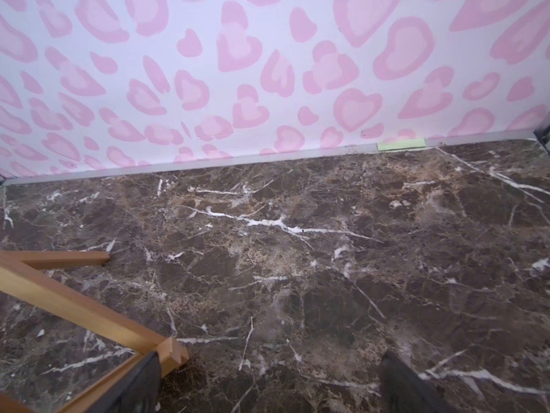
Need depth of the spot at pixel column 115, row 199 from the camera.

45.5 cm

Need depth of the spot at pixel column 495, row 198 from the camera.

32.2 cm

Need depth of the spot at pixel column 99, row 376 from the camera.

29.2 cm

Need depth of the spot at pixel column 451, row 265 from the camera.

28.8 cm

Need depth of the spot at pixel column 424, row 156 from the camera.

37.7 cm

